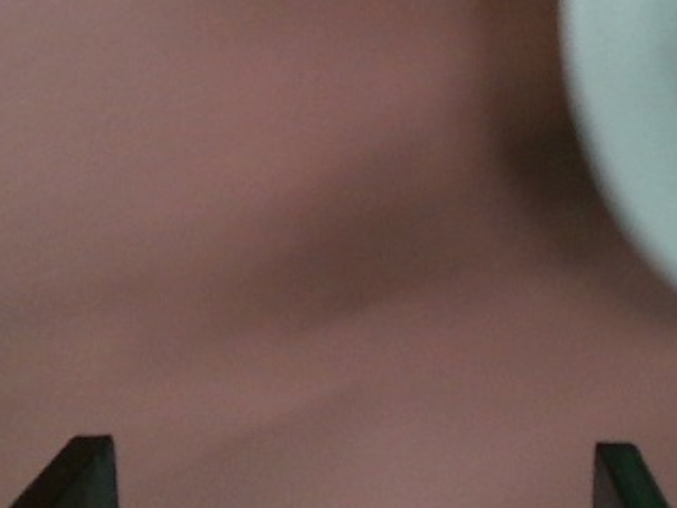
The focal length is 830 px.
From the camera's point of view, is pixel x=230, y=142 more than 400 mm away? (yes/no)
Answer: No
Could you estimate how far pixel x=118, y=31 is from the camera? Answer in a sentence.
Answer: The distance from the camera to pixel x=118, y=31 comes out to 193 mm.
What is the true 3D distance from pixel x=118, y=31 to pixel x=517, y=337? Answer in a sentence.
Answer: Taking depth into account, pixel x=118, y=31 and pixel x=517, y=337 are 132 mm apart.
